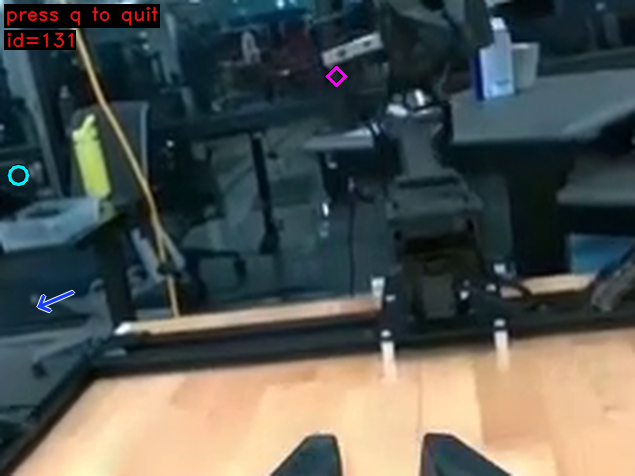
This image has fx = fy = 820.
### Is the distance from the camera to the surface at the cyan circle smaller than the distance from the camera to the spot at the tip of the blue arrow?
Yes.

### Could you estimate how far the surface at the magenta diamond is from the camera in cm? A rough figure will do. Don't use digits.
Sixty-four centimetres.

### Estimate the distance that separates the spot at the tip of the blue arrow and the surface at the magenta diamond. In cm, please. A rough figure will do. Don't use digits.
Three hundred fifty-three centimetres.

